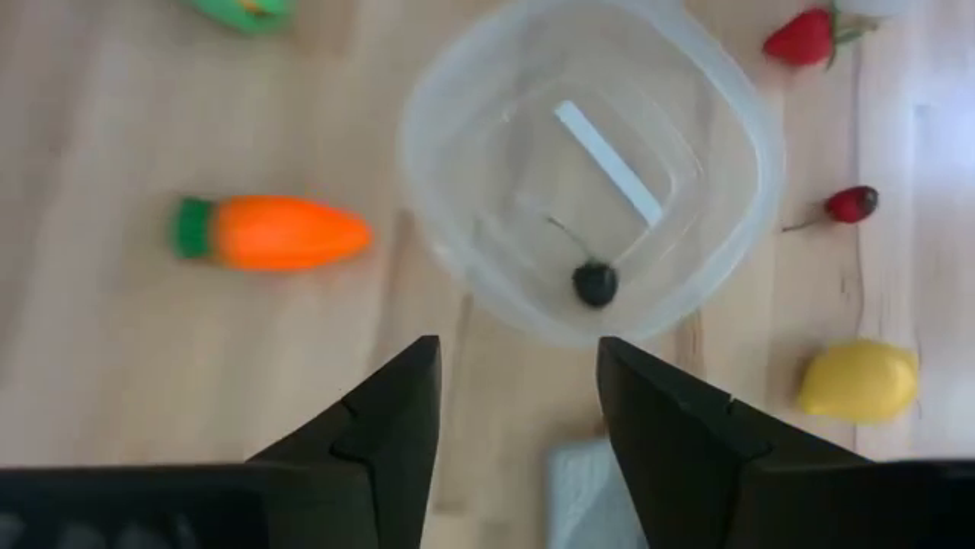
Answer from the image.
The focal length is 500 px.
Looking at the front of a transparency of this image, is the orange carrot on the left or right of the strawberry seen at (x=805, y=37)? left
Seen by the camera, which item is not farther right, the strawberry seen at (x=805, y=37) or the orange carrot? the orange carrot
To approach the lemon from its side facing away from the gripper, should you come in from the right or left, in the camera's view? right
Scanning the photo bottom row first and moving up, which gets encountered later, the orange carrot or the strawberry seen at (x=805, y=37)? the strawberry
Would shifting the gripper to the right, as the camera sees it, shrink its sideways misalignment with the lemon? yes
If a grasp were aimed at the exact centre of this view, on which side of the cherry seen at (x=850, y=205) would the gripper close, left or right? left
